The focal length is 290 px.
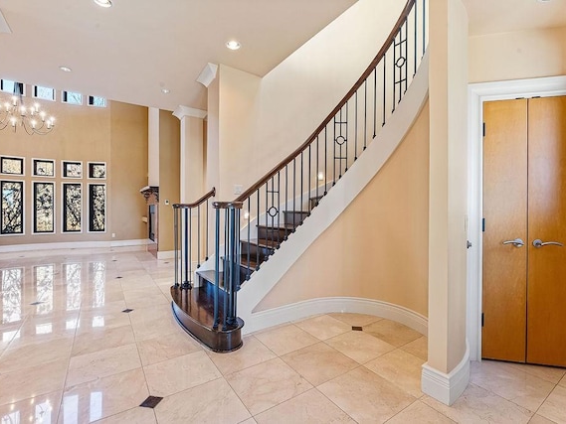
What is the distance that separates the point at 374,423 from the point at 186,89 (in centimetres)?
511

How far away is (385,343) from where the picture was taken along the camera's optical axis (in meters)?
2.63

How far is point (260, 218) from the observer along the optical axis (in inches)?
171

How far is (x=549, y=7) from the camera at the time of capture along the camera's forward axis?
6.23 feet

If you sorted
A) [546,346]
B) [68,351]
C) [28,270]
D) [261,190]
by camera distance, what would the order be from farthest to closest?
[28,270], [261,190], [68,351], [546,346]

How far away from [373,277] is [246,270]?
4.81ft

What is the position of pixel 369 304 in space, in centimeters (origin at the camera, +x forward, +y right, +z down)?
(333, 102, 109)

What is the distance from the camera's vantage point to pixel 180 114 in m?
6.09

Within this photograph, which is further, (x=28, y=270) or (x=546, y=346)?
(x=28, y=270)

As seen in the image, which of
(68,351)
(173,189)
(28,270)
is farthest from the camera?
(173,189)

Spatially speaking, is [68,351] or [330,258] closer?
[68,351]

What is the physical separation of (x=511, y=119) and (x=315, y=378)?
2541 millimetres

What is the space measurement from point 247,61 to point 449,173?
3108mm

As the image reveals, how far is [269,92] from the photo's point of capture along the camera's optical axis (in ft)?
14.5

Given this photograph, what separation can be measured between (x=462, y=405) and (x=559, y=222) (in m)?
1.57

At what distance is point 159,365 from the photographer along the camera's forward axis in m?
2.32

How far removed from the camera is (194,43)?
3.47 metres

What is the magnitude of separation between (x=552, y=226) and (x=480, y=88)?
1228 mm

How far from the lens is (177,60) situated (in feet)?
12.8

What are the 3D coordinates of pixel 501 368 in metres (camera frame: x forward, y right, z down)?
(2.18, 1.72, 1.24)

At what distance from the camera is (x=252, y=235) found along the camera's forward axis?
4188 millimetres

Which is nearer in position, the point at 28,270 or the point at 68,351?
the point at 68,351

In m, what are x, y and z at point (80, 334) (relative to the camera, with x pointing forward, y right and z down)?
(2.96, -2.01, 1.22)
